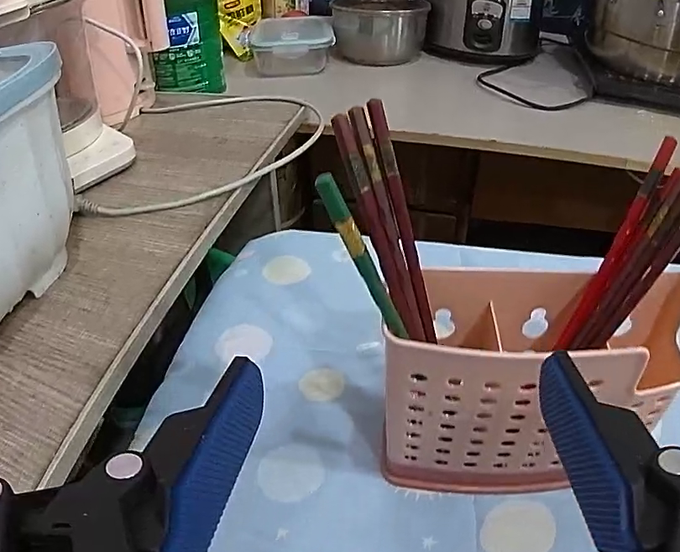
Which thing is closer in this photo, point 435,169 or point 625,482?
point 625,482

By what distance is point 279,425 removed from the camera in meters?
0.374

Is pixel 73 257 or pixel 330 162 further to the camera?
pixel 330 162

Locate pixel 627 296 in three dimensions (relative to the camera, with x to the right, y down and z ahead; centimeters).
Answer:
(15.7, 1.4, 25.3)

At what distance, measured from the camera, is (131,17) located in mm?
571

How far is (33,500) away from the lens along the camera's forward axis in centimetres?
7.4

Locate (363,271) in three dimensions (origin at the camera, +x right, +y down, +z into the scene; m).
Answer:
(0.010, -0.002, 0.232)

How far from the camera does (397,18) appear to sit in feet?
2.679

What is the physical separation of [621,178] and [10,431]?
841 millimetres

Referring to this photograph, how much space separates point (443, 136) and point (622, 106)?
372 millimetres

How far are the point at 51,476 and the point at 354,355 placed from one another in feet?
0.835

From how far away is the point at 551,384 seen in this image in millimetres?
104

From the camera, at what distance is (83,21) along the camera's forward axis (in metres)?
0.493

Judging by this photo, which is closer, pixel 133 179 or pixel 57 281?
pixel 57 281

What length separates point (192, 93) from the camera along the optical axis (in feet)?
2.357

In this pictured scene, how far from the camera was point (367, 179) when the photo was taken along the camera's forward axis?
0.253 metres

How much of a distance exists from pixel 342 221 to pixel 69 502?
0.164 metres
